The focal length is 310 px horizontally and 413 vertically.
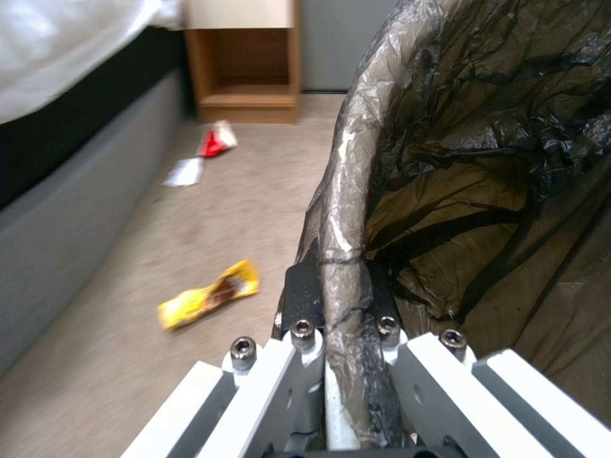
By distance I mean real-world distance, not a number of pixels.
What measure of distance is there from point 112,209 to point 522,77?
783 millimetres

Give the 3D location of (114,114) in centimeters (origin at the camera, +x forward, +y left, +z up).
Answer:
(72.4, 44.5, 20.7)

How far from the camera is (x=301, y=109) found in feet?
4.397

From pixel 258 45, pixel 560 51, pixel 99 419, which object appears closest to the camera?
pixel 560 51

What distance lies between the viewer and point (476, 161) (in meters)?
0.199

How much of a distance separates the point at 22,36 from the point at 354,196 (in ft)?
2.057

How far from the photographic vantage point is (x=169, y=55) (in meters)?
0.953

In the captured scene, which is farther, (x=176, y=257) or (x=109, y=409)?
(x=176, y=257)

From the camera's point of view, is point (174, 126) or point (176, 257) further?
point (174, 126)

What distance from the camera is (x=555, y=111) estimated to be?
0.177 m

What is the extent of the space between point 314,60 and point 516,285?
4.511ft

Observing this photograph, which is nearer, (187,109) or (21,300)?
(21,300)

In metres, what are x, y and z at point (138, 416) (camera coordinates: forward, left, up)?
(0.490, 0.263, -0.219)

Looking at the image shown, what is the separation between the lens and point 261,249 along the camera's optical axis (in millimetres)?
761

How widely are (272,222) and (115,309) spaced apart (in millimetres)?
383

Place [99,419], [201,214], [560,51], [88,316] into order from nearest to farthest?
[560,51]
[99,419]
[88,316]
[201,214]

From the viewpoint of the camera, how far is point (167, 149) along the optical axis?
1038 mm

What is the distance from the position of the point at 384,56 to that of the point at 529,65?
0.308 feet

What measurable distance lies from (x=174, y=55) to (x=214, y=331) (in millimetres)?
724

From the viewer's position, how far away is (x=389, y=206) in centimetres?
20.3

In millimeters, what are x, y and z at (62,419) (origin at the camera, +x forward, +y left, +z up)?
(489, 381, -222)

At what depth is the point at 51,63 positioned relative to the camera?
1.772 feet

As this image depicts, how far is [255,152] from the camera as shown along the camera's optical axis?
3.608ft
